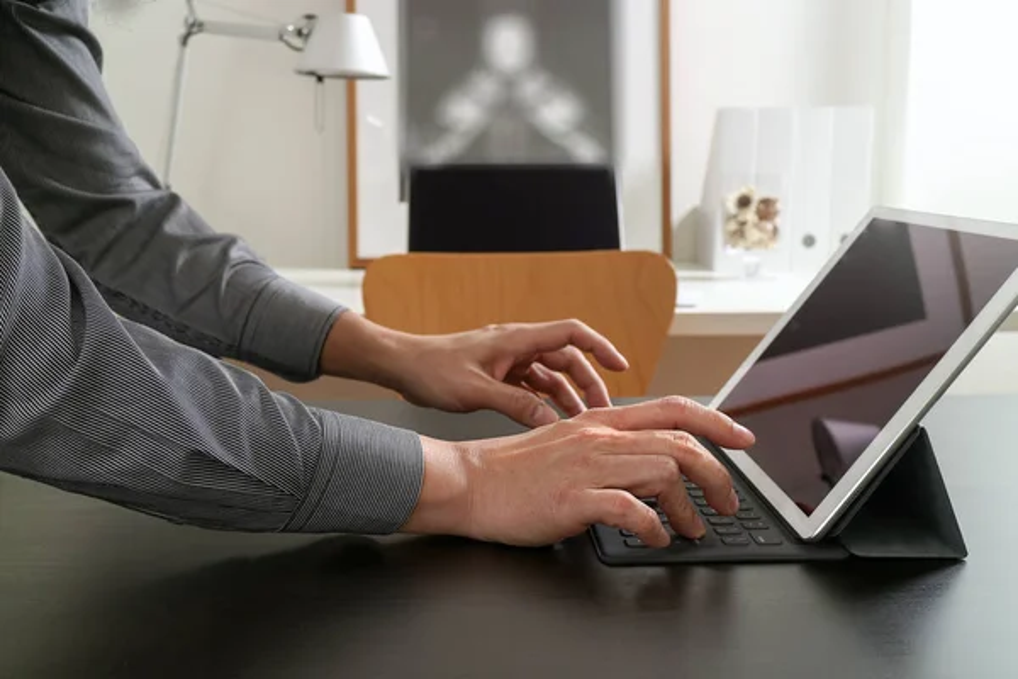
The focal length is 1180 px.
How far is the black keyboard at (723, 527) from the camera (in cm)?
66.4
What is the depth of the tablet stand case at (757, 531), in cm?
63.6
